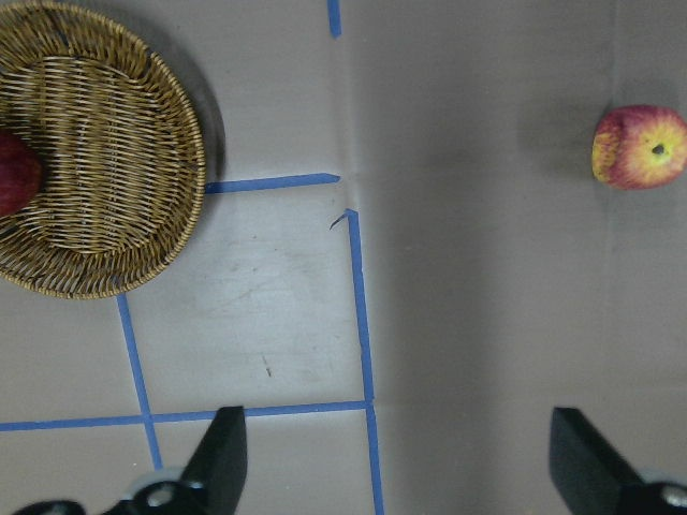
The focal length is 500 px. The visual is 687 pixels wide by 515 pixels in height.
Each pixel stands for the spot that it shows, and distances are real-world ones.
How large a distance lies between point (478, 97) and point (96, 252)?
0.387 metres

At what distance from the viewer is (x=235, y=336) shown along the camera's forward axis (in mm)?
503

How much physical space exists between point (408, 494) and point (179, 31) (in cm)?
51.6

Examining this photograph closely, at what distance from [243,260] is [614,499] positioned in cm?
41.1

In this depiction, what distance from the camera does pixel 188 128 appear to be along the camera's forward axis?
428 mm

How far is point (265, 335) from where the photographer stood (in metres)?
0.502

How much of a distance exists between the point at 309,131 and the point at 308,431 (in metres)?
0.309

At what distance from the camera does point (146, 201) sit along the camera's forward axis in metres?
0.467

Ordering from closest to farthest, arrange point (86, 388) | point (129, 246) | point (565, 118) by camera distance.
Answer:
1. point (565, 118)
2. point (129, 246)
3. point (86, 388)

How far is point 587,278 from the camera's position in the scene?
1.567ft

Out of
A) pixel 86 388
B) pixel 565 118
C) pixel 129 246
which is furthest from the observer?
pixel 86 388

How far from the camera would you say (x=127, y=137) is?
453mm

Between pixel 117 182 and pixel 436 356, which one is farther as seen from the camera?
pixel 436 356

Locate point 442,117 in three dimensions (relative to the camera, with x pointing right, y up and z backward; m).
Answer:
(0.085, 0.125, -0.446)

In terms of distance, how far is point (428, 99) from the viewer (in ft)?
1.453

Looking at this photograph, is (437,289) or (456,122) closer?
(456,122)

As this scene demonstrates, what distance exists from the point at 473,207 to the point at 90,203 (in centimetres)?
36.1

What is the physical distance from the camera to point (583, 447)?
0.405ft

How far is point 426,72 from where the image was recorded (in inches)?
17.24

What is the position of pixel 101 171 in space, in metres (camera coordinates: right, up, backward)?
(-0.229, 0.079, -0.460)

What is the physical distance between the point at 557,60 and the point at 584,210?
137mm

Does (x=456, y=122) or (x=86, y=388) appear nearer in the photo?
(x=456, y=122)

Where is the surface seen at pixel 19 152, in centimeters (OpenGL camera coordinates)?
(-28.0, 8.8, -42.1)
